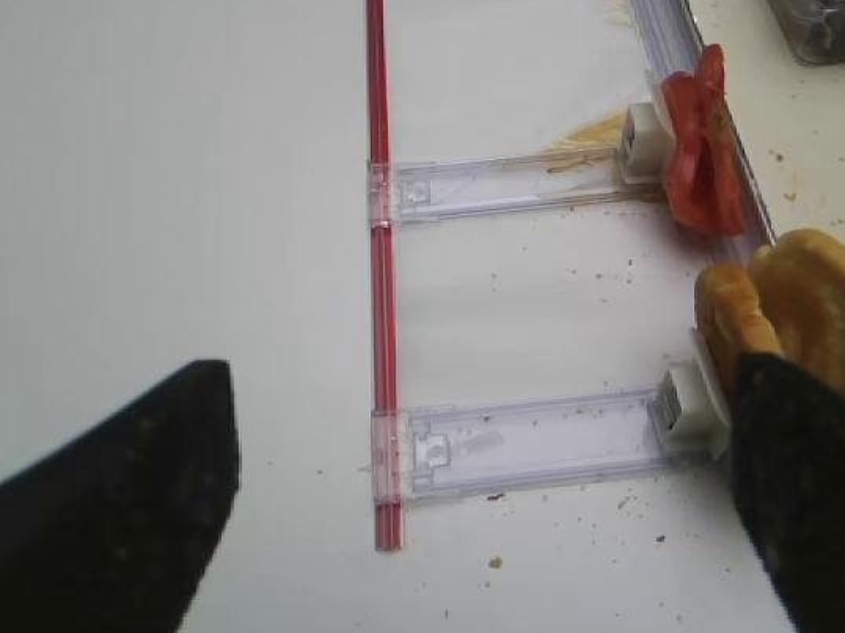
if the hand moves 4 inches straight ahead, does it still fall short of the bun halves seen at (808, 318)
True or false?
true
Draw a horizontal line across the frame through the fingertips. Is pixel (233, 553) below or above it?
below
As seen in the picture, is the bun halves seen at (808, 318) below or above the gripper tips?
above
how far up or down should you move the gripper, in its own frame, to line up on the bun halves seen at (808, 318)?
2.4 inches down
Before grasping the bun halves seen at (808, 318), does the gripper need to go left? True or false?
false
